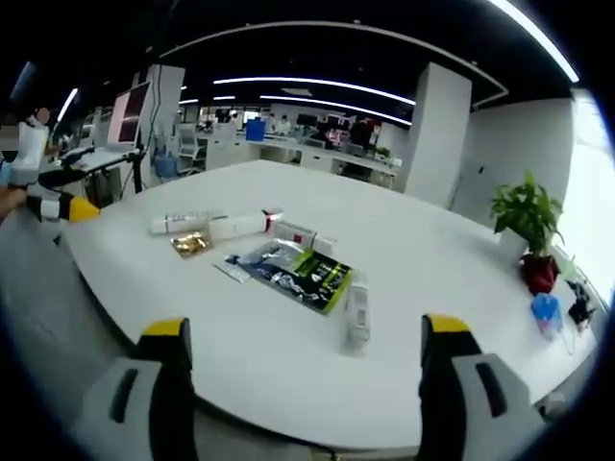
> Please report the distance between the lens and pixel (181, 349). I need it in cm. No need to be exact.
About 6 cm from the camera.
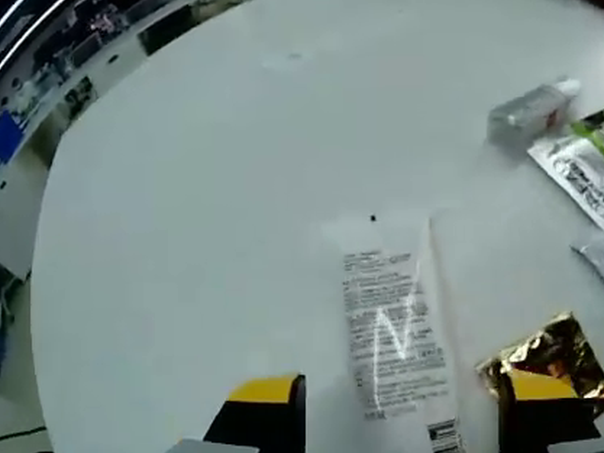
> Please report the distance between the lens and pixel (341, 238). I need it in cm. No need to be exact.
About 18 cm from the camera.
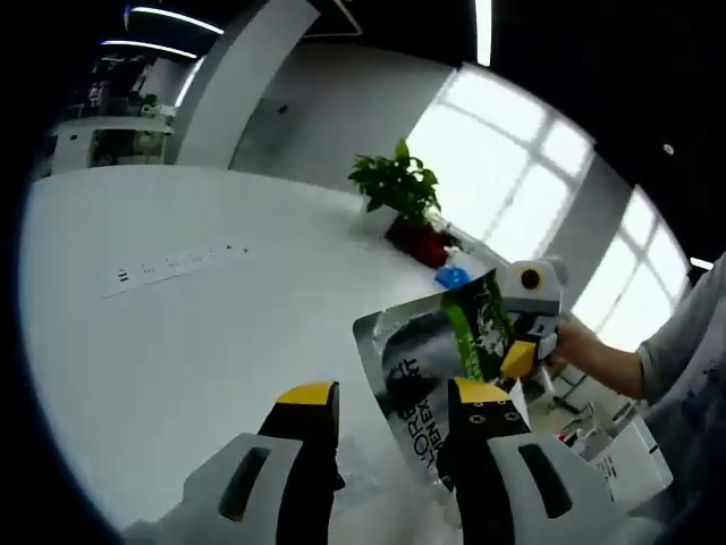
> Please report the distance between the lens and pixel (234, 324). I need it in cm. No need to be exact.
About 23 cm from the camera.
